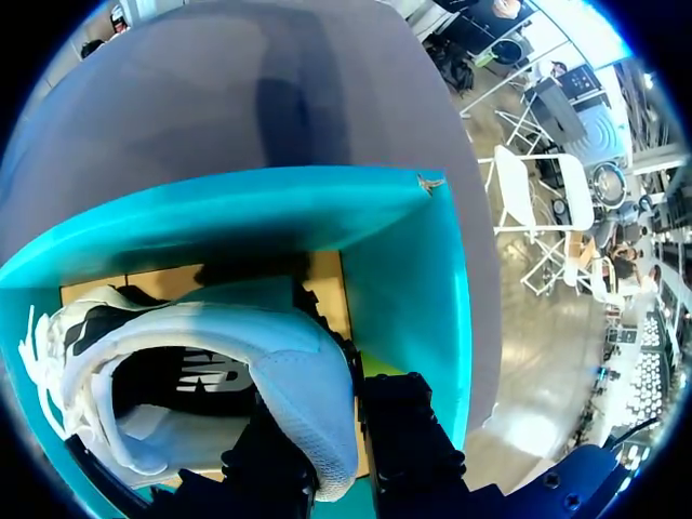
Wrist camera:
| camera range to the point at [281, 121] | 7.9 inches. |
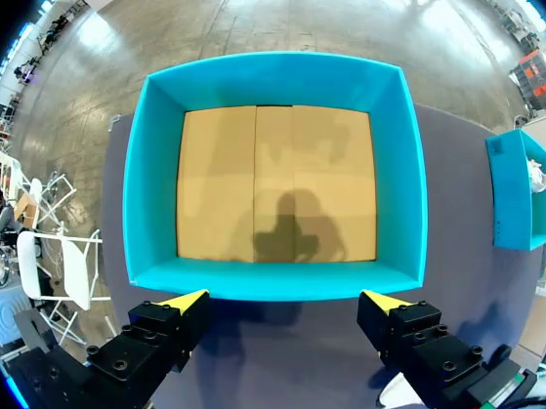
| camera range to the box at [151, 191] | 10.7 inches. |
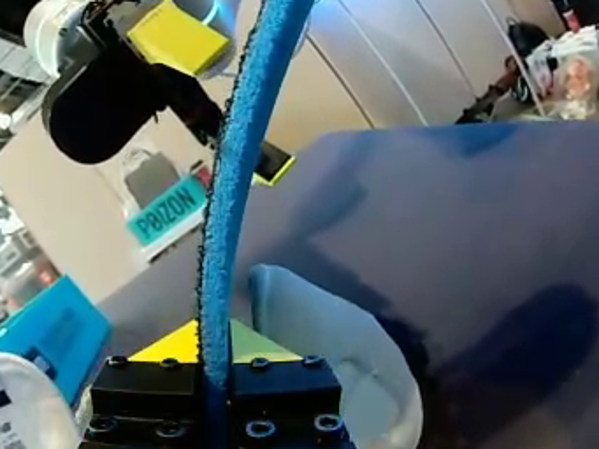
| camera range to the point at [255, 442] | 2.6 inches. |
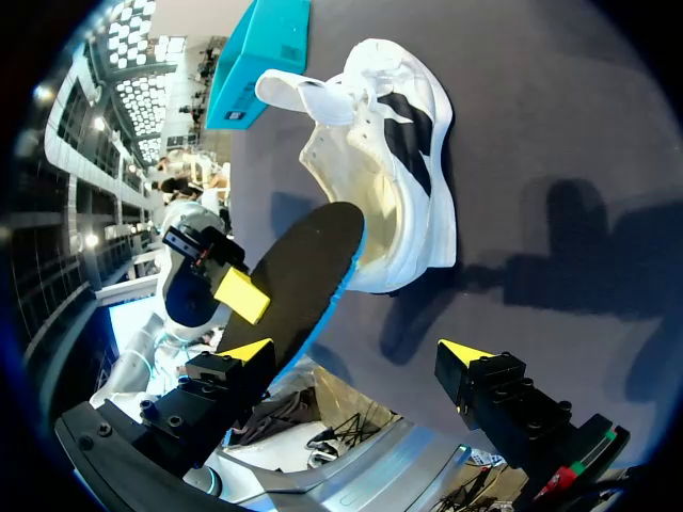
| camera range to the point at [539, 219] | 5.7 inches. |
